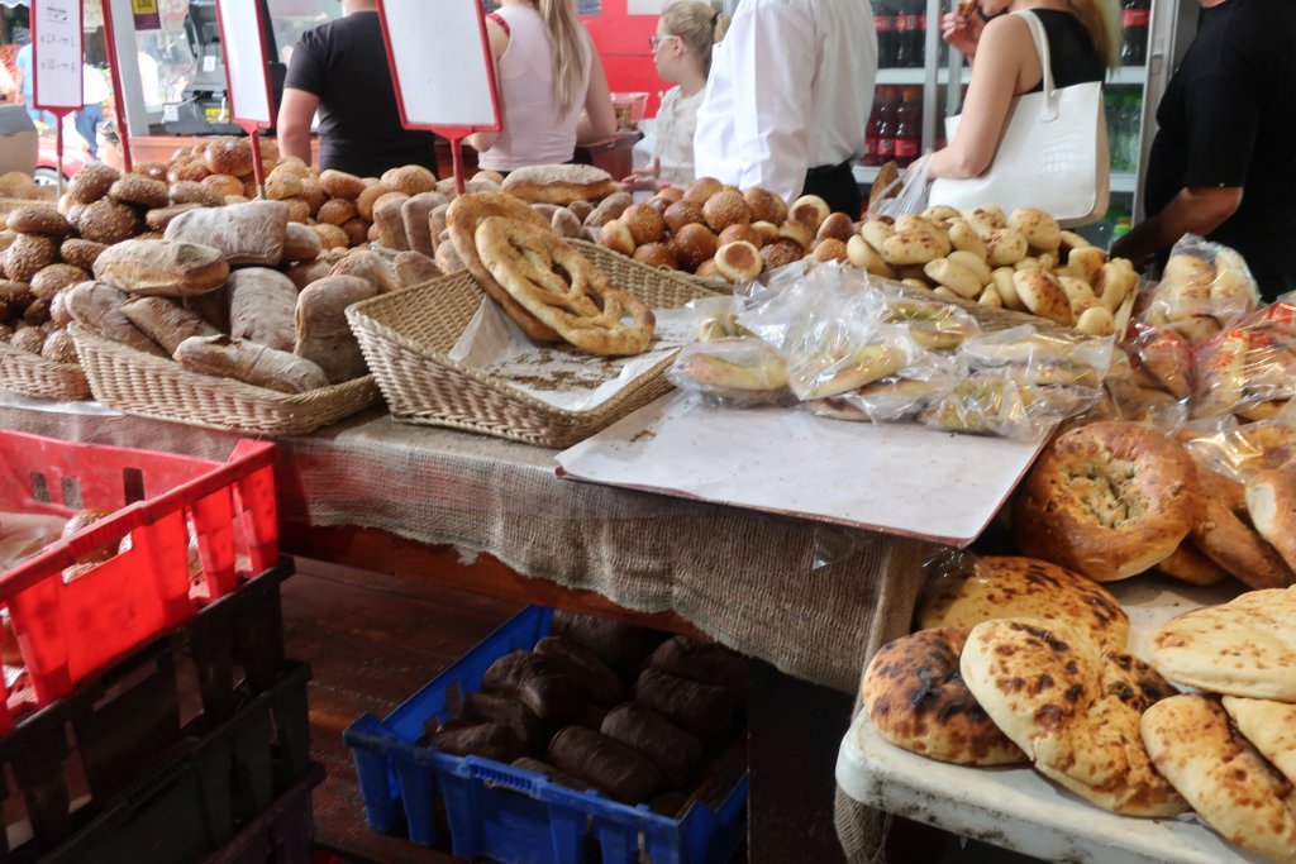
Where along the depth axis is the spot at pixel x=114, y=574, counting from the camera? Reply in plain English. The z-distance from the camera to the spot at pixel x=114, y=574 is 1.82 meters.
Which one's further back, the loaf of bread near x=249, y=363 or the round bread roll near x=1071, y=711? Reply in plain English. Of the loaf of bread near x=249, y=363 and the round bread roll near x=1071, y=711, the more distant from the viewpoint is the loaf of bread.
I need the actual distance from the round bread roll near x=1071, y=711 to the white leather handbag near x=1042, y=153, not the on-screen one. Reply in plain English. The estimated distance from the white leather handbag near x=1042, y=153 to the round bread roll near x=1071, y=711 is 1.74 meters.
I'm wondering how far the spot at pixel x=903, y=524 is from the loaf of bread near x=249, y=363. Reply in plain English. Measured in 3D, the distance from the loaf of bread near x=249, y=363 to the spot at pixel x=903, y=524 is 0.94 meters.
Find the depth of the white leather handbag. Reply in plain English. Looking through the camera, the white leather handbag is about 2.97 meters away.
